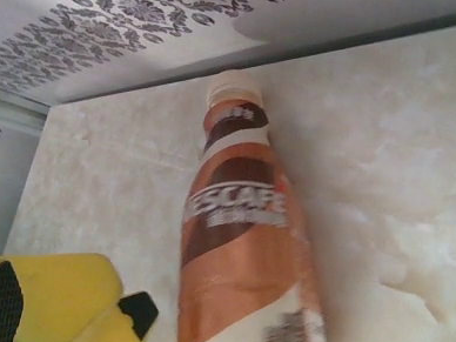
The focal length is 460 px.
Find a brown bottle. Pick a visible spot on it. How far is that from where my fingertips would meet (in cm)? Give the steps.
Where the fingertips would meet: at (245, 281), depth ≈ 9.3 cm
Brown bottle: at (250, 319), depth ≈ 16.7 cm
Forward = object depth - fingertip depth = 16.7 - 9.3 = 7.4 cm
Right of the fingertips ≈ 0.2 cm
Down from the fingertips ≈ 4.1 cm
Total distance = √(forward² + right² + down²) = √(7.4² + 0.2² + 4.1²) = 8.5 cm
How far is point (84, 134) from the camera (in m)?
0.475
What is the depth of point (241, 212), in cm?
19.6
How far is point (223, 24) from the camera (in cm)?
28.6
